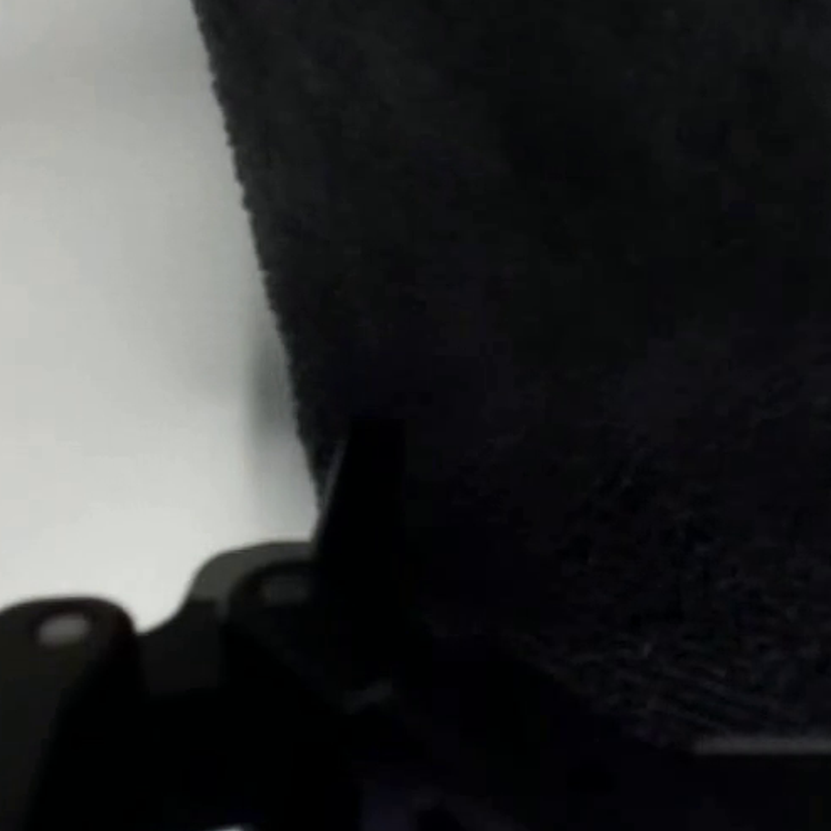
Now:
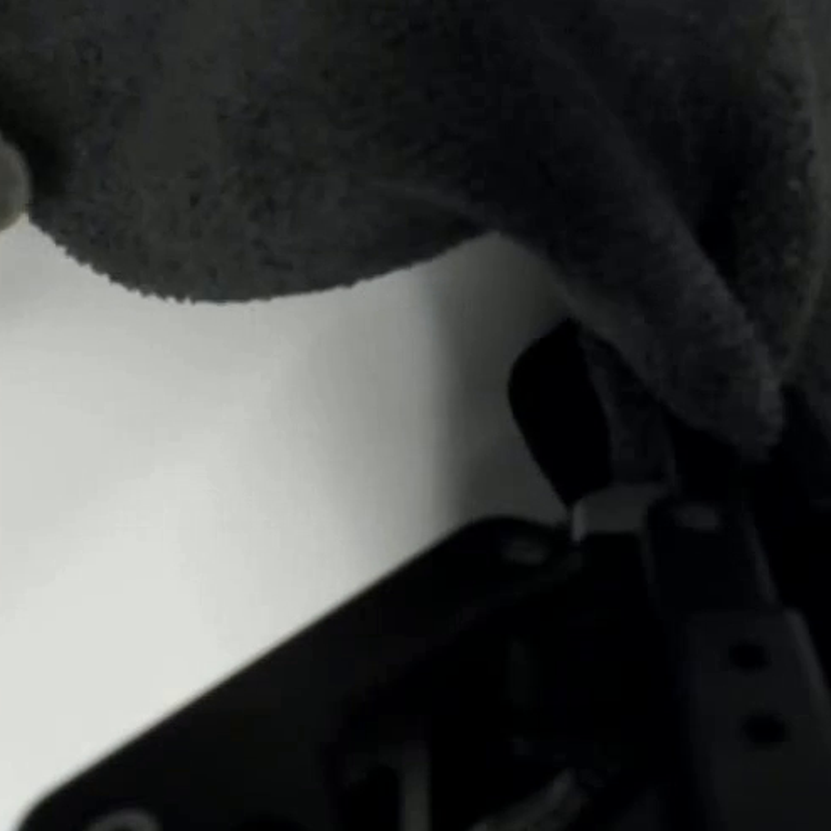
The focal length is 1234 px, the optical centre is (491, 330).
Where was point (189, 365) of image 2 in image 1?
out of view
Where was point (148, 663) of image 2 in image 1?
out of view
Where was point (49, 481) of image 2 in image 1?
out of view
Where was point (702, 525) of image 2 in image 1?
on the gripper
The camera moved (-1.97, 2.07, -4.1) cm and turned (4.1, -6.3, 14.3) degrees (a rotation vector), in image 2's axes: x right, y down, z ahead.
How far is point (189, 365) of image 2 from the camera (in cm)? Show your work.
Match in image 1: out of view, so can't triangulate
Depth ≈ 21.6 cm
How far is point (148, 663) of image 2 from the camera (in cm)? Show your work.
Match in image 1: out of view, so can't triangulate
Depth ≈ 22.1 cm
